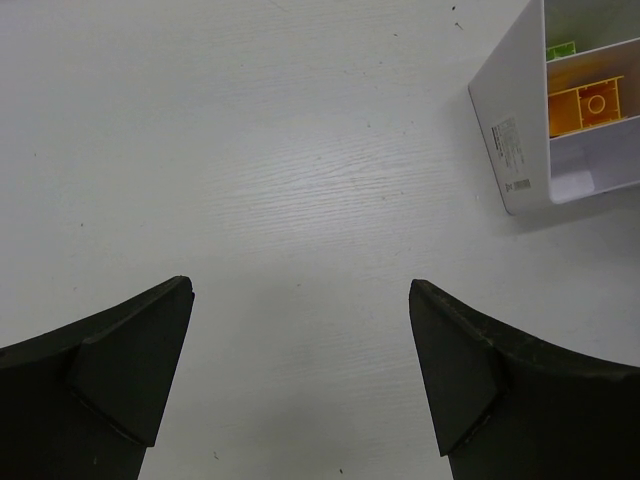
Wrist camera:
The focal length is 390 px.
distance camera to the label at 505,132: 34.2 cm.
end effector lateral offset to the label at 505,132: 17.3 cm to the right.
